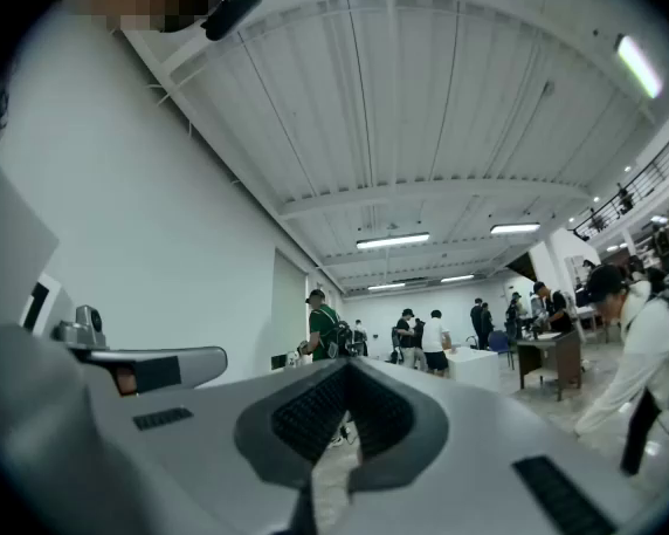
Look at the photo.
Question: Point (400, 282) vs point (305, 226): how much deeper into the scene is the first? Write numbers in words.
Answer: One hundred eighty-seven centimetres

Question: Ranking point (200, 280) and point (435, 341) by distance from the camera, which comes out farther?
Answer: Point (435, 341)

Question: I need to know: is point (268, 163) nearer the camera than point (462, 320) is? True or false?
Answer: True

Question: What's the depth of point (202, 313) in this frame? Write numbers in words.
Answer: One hundred eighteen centimetres

